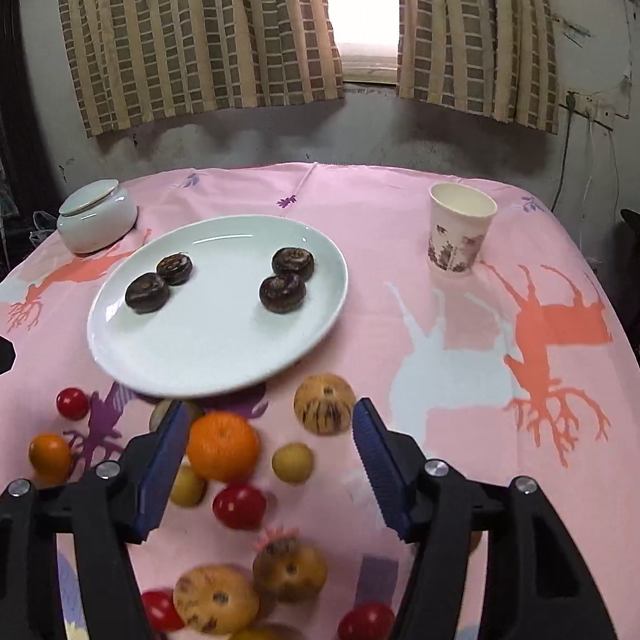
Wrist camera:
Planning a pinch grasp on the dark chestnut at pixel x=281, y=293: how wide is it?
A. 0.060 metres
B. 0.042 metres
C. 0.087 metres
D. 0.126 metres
B
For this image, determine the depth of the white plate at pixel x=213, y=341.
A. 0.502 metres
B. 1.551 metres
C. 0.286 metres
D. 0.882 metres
C
